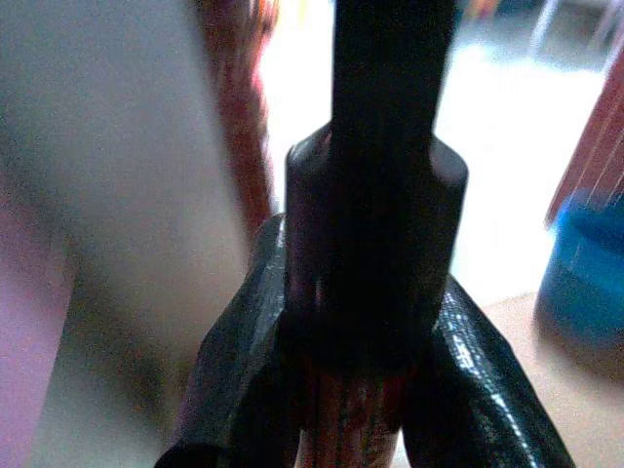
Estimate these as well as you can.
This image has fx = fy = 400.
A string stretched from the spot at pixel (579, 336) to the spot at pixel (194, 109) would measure 94.1 cm.
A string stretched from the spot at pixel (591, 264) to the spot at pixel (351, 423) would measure 97.7 cm.
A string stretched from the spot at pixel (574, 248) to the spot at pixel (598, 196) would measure 22.3 cm.
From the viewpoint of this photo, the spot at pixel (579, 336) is 90.1 cm away.
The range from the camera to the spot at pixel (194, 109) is 55.5 cm.
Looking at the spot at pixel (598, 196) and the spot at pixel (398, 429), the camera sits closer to the spot at pixel (398, 429).
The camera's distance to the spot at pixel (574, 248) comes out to 88.2 cm.
